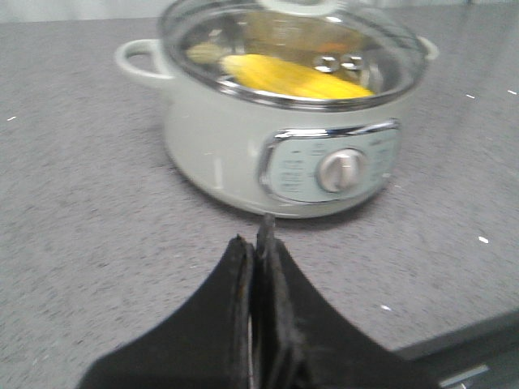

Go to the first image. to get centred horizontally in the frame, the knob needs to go left.
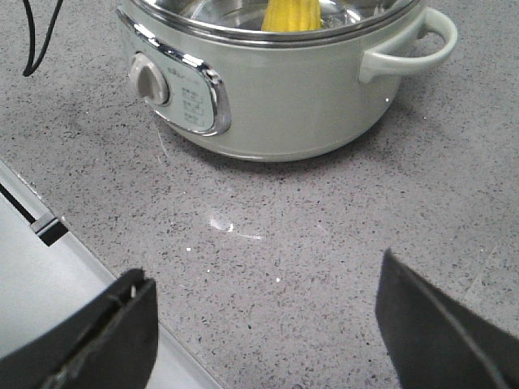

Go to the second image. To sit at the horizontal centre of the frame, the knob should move right.
